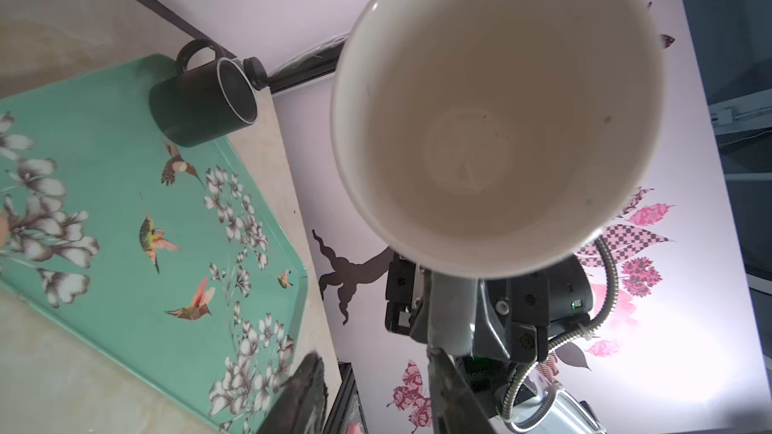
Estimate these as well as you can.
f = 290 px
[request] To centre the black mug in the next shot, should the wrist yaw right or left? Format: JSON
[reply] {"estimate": "left"}
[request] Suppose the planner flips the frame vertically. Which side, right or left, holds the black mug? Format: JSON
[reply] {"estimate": "left"}
